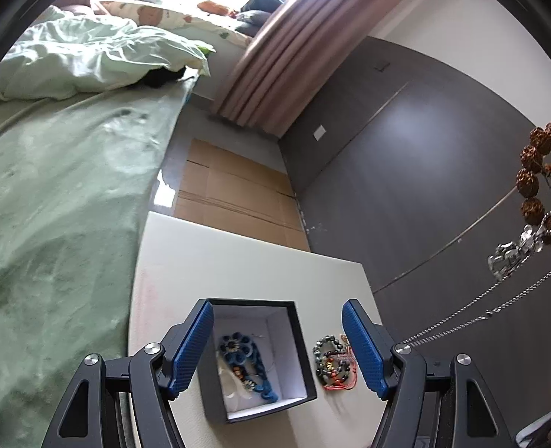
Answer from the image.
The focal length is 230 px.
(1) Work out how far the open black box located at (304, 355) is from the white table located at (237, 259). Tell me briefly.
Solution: Around 157mm.
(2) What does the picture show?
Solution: A gripper is held over a white table with an open box of beaded jewellery on it, beside a bed with a green cover.
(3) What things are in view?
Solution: Gripper, open box, beaded jewellery, white table, bed, cardboard, curtain, grey wall
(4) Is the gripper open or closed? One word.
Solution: Open
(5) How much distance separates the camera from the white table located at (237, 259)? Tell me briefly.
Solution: Roughly 309mm.
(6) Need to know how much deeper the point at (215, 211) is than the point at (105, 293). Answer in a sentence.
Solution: The point at (215, 211) is farther by 789mm.
